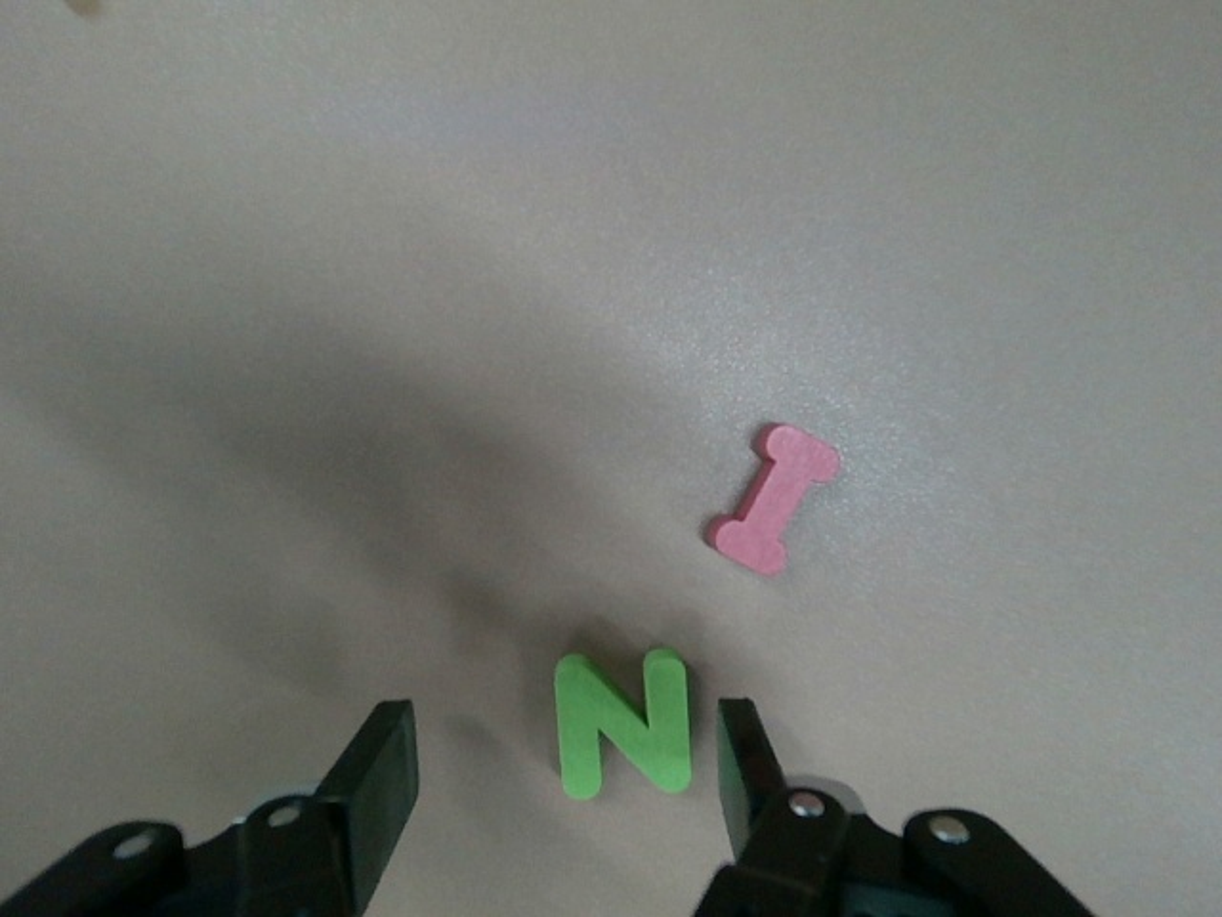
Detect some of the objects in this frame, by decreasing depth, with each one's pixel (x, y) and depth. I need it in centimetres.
green letter N: [589, 705], 16.2 cm
pink letter I: [795, 459], 15.8 cm

